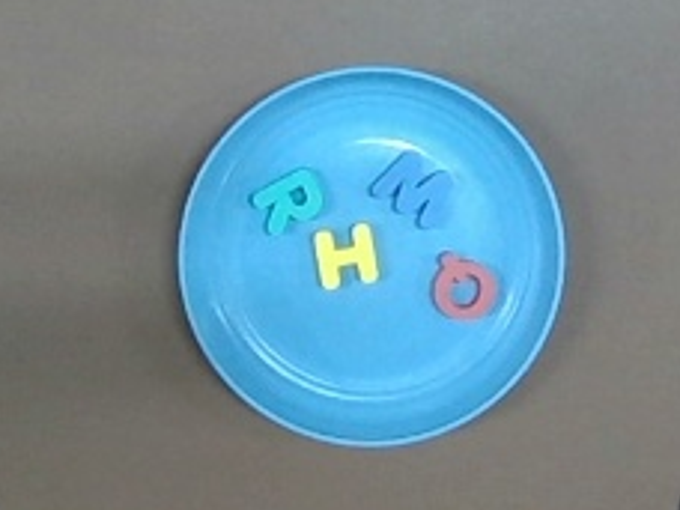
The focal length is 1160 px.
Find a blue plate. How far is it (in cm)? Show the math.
Location: (356, 374)
Edge pixels: (177, 256), (565, 256)
Span in the image = 565 - 177 = 388 px
True span ≈ 20.1 cm
Distance = focal length × true span / span in the image = 1160 × 20.1 / 388 = 60.1 cm
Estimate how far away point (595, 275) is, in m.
0.624
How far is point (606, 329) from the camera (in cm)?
62.6
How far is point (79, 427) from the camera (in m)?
0.617
